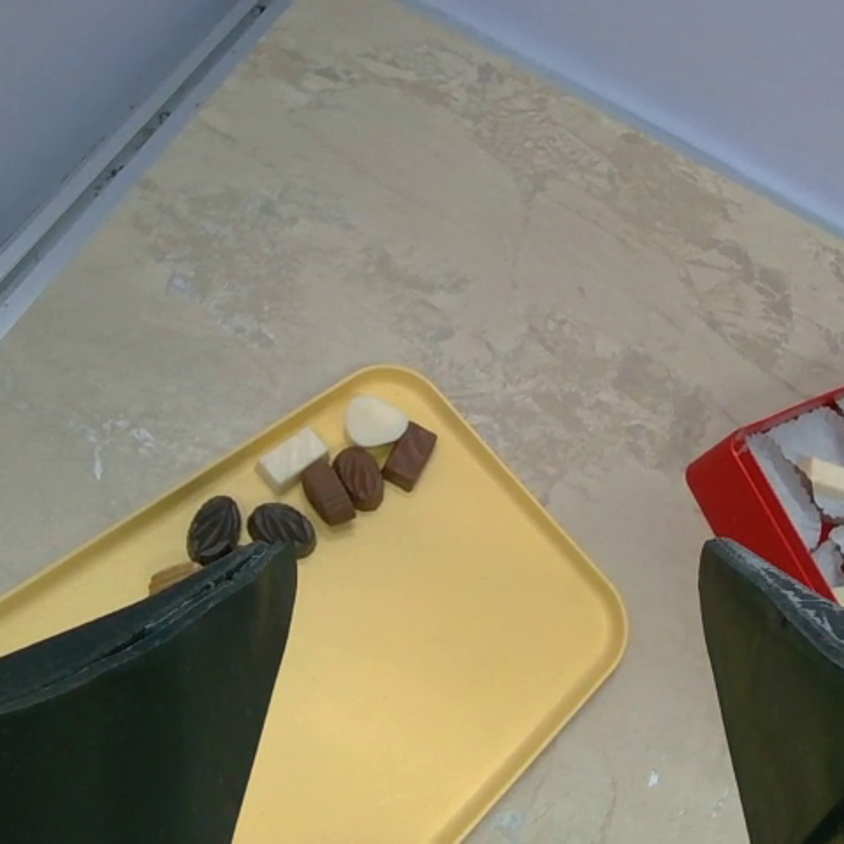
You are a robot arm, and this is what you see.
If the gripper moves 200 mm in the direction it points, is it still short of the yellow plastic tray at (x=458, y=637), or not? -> No.
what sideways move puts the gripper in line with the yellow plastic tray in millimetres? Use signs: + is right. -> -32
